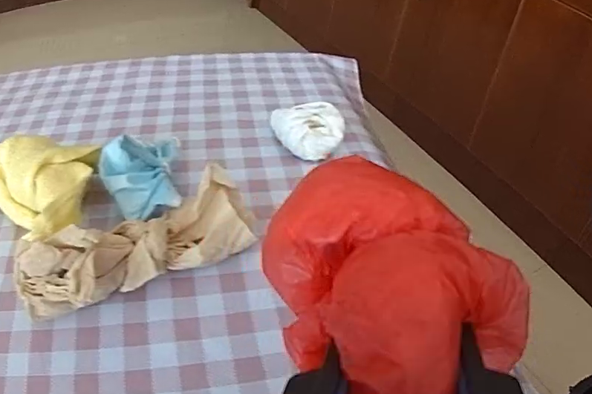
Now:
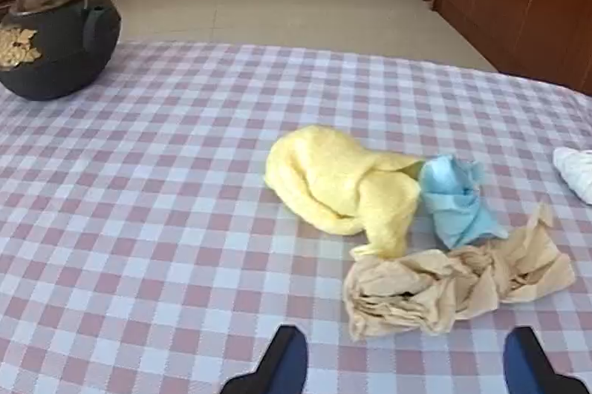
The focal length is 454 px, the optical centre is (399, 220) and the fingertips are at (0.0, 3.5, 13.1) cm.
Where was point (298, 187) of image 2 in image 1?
[3, 193]
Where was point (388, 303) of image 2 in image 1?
[44, 282]
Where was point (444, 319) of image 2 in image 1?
[84, 289]
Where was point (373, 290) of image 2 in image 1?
[31, 271]
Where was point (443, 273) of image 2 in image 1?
[83, 246]
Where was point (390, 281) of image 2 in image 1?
[37, 260]
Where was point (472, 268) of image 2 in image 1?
[130, 239]
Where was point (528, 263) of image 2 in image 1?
[201, 227]
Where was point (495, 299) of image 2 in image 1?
[152, 265]
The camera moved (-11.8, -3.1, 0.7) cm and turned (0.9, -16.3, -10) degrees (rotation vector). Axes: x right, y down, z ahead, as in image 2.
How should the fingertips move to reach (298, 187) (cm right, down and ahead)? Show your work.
In image 1: (3, 193)
Lens distortion: too large to triangulate
Estimated depth ≈ 25.7 cm
Right of the camera = (x − centre x) × depth / focal length = (298 − 399) × 25.7 / 454 = -5.7 cm
Down from the camera = (y − centre y) × depth / focal length = (187 − 220) × 25.7 / 454 = -1.9 cm
From the fingertips = (right, down, depth) − fingertips = (-5.7, -1.9, 25.7) − (0.0, 3.5, 13.1) = (-5.7, -5.4, 12.6) cm
Between the fingers? no
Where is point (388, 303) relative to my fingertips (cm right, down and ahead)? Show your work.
In image 1: (44, 282)
Lens distortion: too large to triangulate
Estimated depth ≈ 20.9 cm
Right of the camera = (x − centre x) × depth / focal length = (388 − 399) × 20.9 / 454 = -0.5 cm
Down from the camera = (y − centre y) × depth / focal length = (303 − 220) × 20.9 / 454 = 3.8 cm
From the fingertips = (right, down, depth) − fingertips = (-0.5, 3.8, 20.9) − (0.0, 3.5, 13.1) = (-0.5, 0.3, 7.8) cm
Between the fingers? no
